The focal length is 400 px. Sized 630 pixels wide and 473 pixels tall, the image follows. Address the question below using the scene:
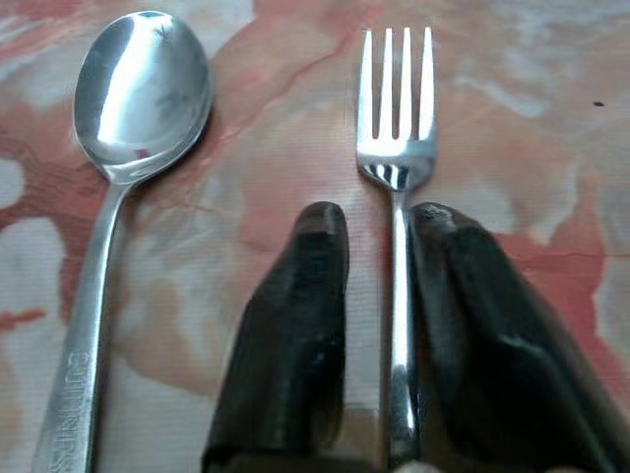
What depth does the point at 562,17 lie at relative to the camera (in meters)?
0.16

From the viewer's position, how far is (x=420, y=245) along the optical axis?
0.09 metres

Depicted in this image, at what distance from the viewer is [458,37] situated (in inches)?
5.96

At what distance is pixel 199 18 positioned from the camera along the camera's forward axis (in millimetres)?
161

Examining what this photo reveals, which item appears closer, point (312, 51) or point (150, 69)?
point (150, 69)

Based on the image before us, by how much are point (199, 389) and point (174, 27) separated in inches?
4.24

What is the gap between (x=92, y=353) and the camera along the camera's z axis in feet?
0.29

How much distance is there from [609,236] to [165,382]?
0.380 feet

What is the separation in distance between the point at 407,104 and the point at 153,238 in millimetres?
95

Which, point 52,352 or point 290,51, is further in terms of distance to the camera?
point 290,51

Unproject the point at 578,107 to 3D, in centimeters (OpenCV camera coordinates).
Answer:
(8.7, -4.1, 13.1)

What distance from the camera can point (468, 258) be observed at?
2.72 inches

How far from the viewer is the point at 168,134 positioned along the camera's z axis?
114 mm

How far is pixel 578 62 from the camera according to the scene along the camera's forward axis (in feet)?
0.47

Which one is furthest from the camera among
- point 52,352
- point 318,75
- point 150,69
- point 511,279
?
point 318,75

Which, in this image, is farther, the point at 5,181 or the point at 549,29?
the point at 549,29

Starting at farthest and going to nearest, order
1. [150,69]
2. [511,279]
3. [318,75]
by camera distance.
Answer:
[318,75], [150,69], [511,279]

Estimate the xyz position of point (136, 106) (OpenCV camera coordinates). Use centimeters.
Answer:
(-5.1, -3.5, 11.2)

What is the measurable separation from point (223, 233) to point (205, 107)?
4.3 cm

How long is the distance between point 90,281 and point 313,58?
105 millimetres

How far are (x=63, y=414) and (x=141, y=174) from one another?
0.06 metres

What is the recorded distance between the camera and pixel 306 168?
0.388 feet

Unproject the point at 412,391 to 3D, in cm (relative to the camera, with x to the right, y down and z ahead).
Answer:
(2.0, 3.3, 8.2)
